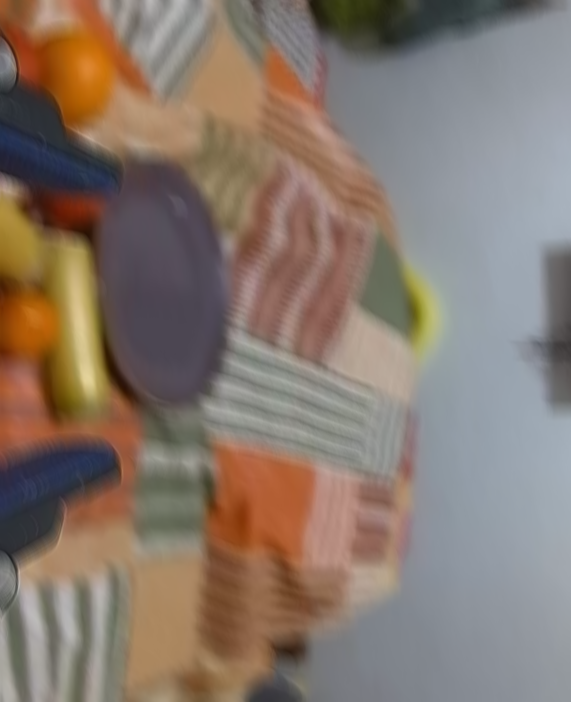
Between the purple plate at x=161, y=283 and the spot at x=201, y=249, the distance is 60 mm.
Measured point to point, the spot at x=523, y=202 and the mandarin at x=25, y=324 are 1378 mm apart.
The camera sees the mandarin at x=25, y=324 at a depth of 264 mm.
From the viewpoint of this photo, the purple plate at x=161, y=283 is 415 mm away.
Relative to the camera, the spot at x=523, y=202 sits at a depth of 1333 mm.
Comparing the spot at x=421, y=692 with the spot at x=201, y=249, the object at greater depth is the spot at x=421, y=692.
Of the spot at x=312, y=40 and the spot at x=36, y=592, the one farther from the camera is the spot at x=312, y=40.
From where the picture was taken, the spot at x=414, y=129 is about 1495 mm away.
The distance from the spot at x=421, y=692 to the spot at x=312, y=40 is 1620 mm.
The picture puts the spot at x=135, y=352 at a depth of 365 mm.
